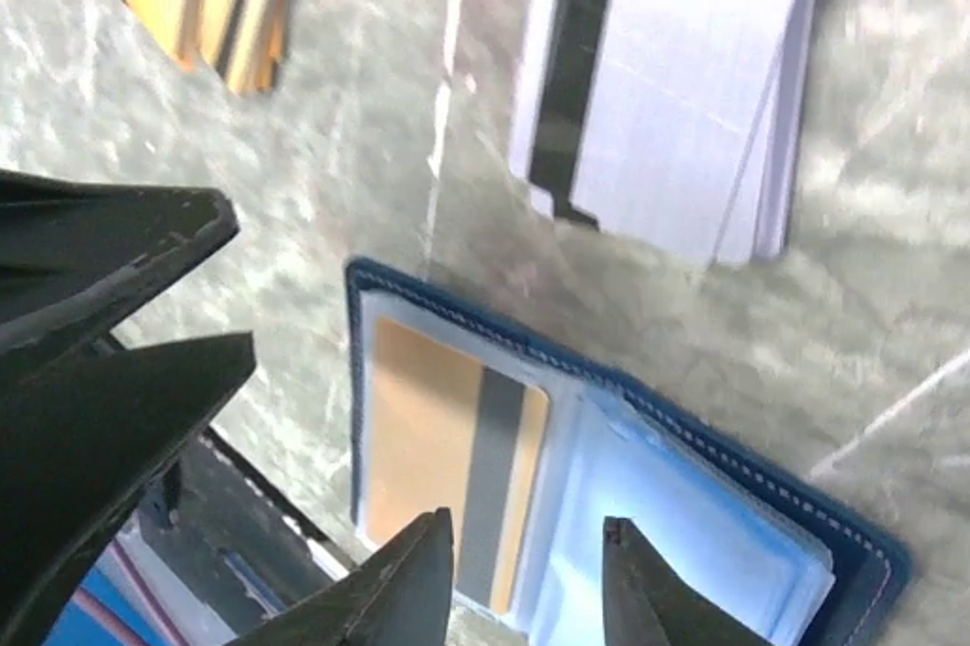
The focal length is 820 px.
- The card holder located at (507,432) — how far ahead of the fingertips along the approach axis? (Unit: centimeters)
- Approximately 5.3 cm.
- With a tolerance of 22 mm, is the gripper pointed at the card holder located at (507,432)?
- No
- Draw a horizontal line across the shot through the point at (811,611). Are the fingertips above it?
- Yes.
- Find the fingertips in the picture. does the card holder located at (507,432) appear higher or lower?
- Higher.
